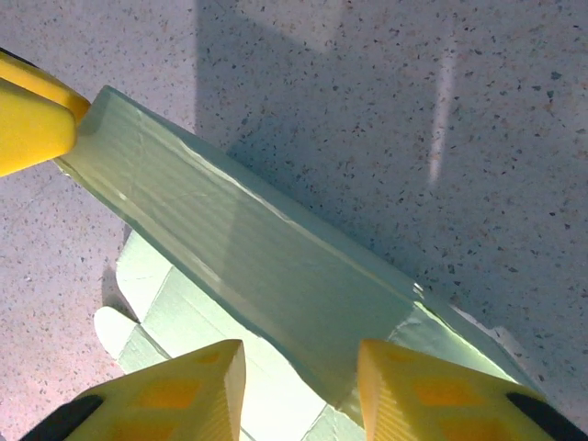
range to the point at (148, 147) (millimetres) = 135
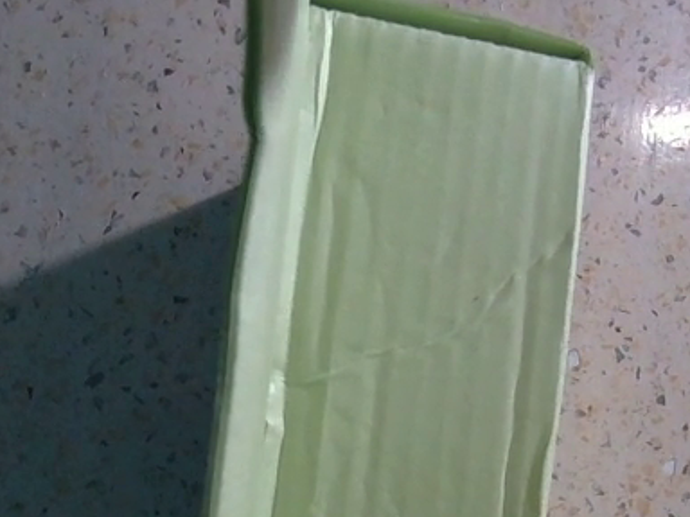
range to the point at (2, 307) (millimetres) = 178
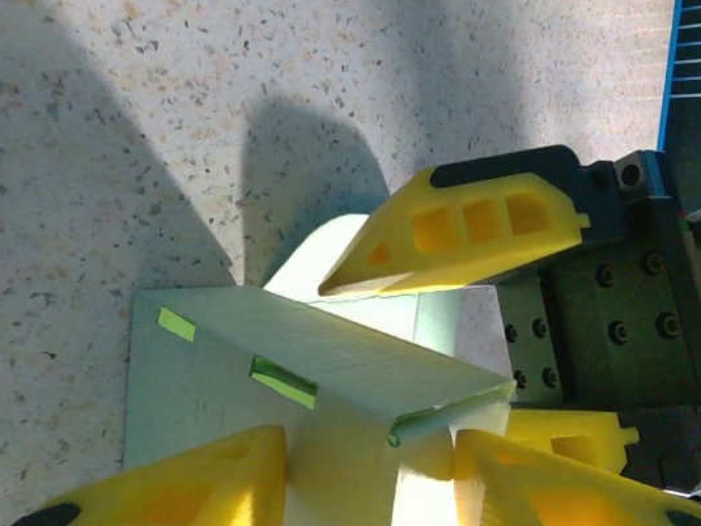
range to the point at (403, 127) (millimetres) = 226
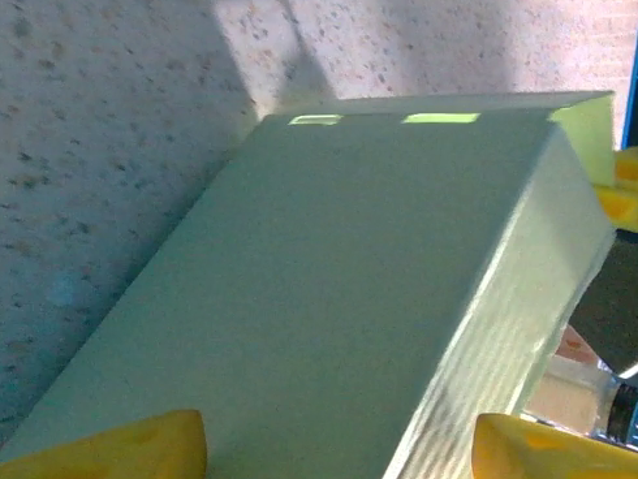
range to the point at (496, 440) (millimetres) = 78
